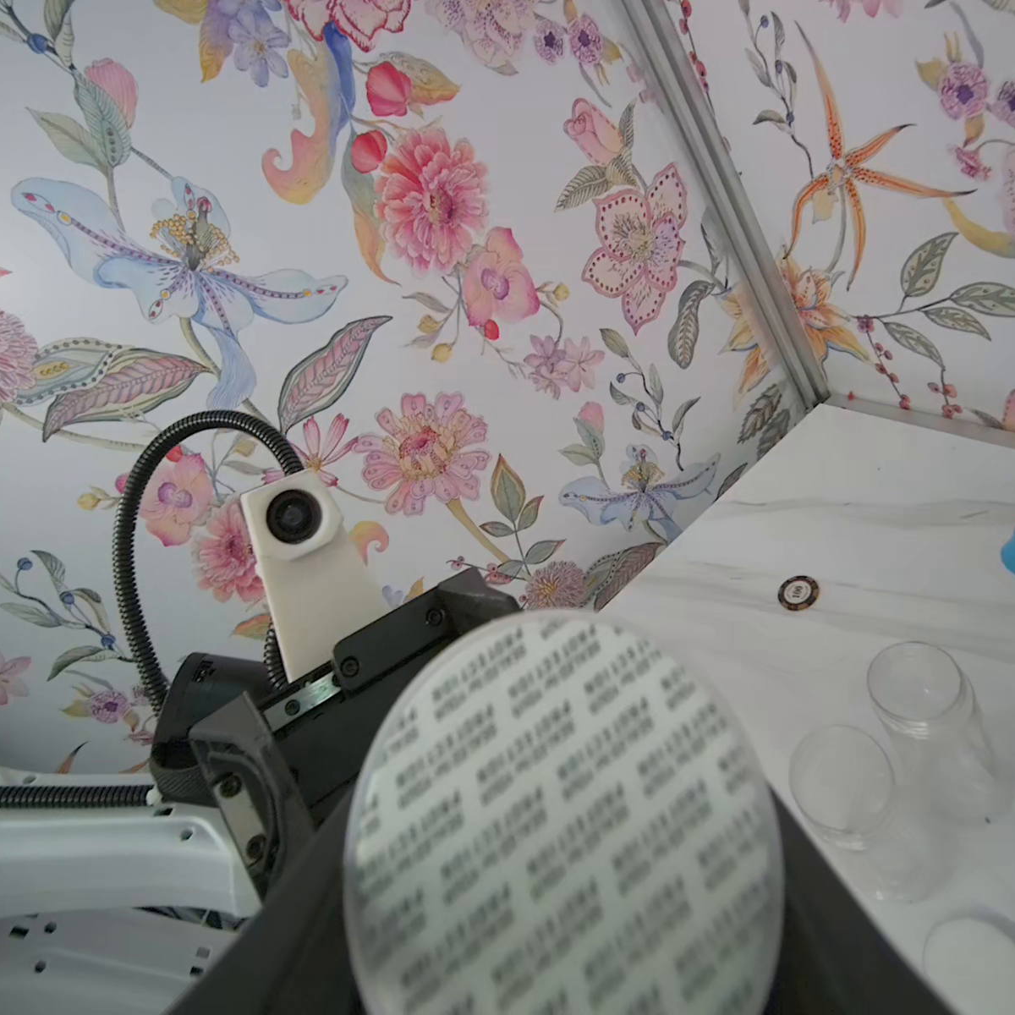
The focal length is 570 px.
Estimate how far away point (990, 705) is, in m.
0.412
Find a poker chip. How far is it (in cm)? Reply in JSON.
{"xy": [795, 594], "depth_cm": 58.0}
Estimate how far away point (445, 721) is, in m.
0.072
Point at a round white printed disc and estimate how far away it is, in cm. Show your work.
Pixel: (564, 854)
Edge pixels: (350, 813), (774, 813)
Span in the image = 774 - 350 = 424 px
Physical span: about 5.0 cm
Depth = focal length * physical span / span in the image = 570 * 5.0 / 424 = 6.7 cm
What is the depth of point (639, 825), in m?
0.065
